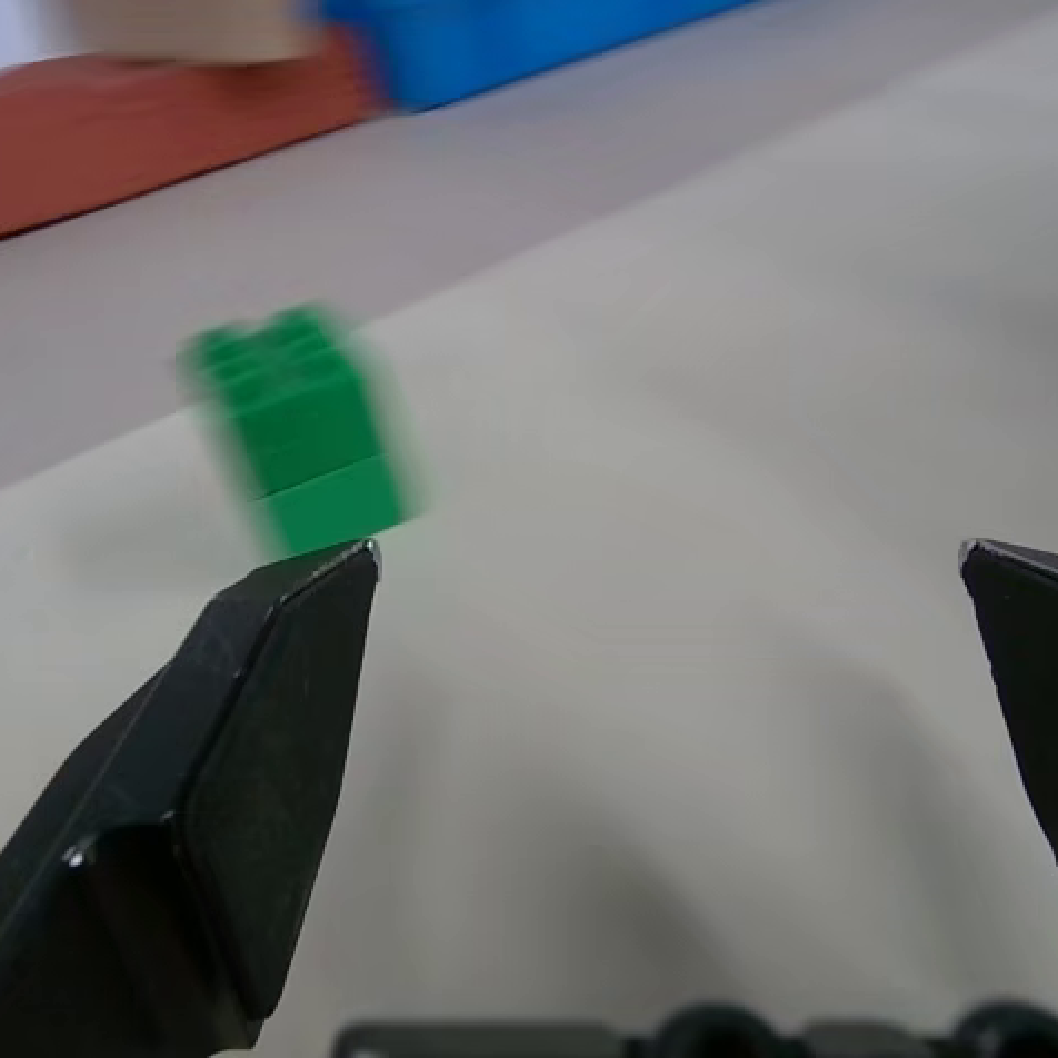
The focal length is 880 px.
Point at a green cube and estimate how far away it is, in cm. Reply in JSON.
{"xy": [305, 430], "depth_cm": 17.6}
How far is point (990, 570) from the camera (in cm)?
9.8
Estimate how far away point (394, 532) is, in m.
0.189
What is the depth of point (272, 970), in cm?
7.0
